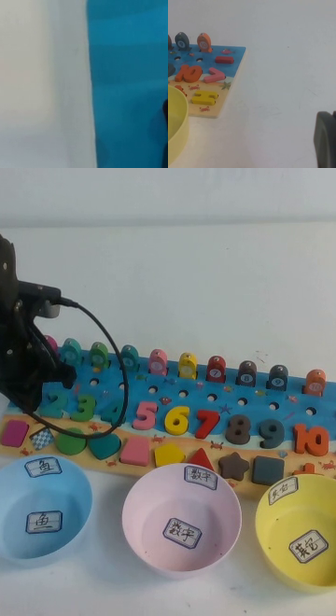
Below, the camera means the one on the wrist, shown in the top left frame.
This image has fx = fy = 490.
Tell me the distance from the viewpoint to the surface at (124, 82). Answer in mm.
114 millimeters
What is the distance between the camera and the blue board near (143, 38), in mm?
111 millimeters
Estimate the distance from the camera to the surface at (47, 160). Answer in mm.
125 millimeters
depth from camera for the surface at (138, 90)
Answer in mm.
114 millimeters
I'd like the distance from the camera to the surface at (117, 109). Answer in mm.
116 millimeters
Distance of the surface at (43, 142) from the lens, in mm?
124 millimeters
Roughly how far is the surface at (124, 82) from the blue board near (143, 38) in the actual scene, in mm?
11 millimeters
Can you tell how far the surface at (1, 146) is from the camera, in mm?
124 millimeters
